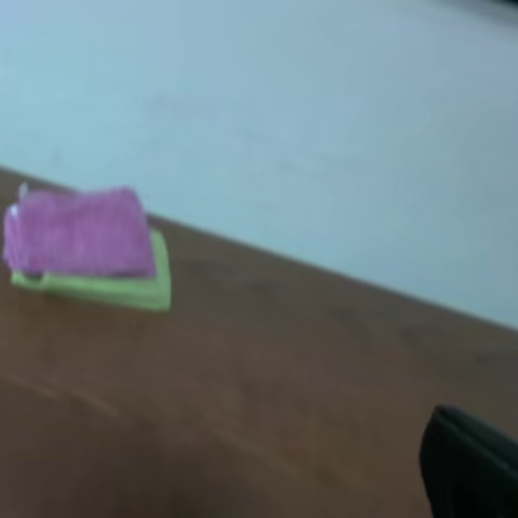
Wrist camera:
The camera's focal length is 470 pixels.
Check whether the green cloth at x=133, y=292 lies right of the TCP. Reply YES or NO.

NO

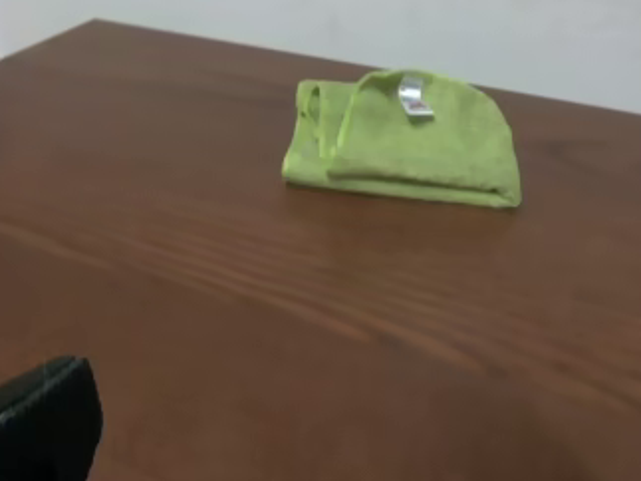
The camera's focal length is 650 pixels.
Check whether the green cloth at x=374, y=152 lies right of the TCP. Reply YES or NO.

NO

